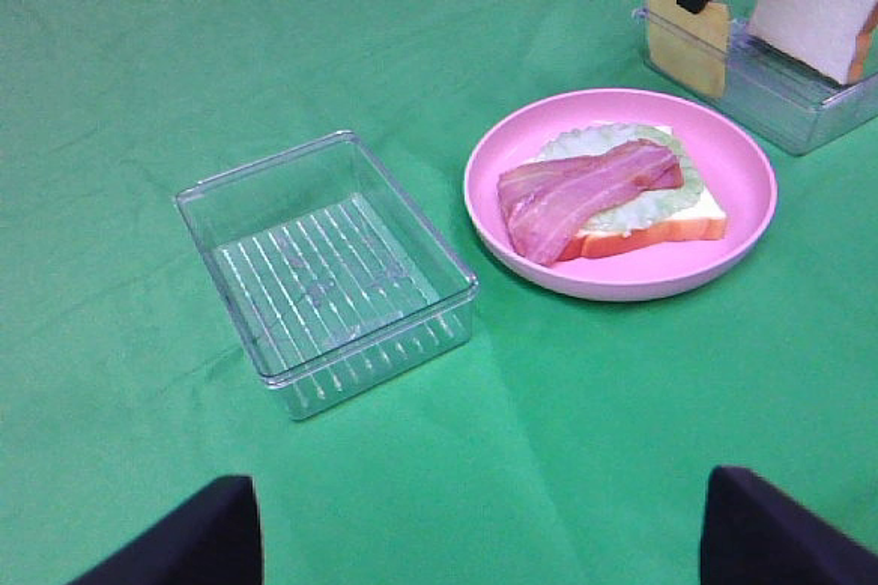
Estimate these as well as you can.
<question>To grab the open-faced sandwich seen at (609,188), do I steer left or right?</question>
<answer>right</answer>
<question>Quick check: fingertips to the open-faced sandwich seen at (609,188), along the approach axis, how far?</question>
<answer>401 mm</answer>
